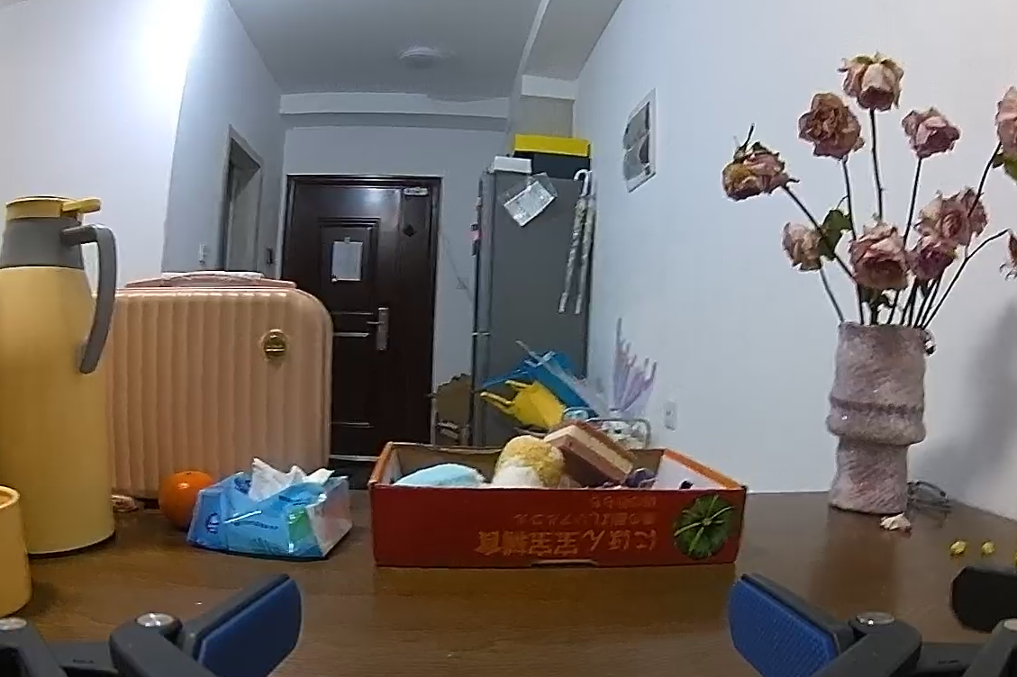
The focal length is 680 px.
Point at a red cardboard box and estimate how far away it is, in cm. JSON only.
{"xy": [418, 526], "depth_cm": 53.8}
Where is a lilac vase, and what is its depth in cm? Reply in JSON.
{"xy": [878, 395], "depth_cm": 73.8}
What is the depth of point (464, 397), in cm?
431.0
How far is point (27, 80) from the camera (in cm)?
231.0
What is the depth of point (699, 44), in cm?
183.6
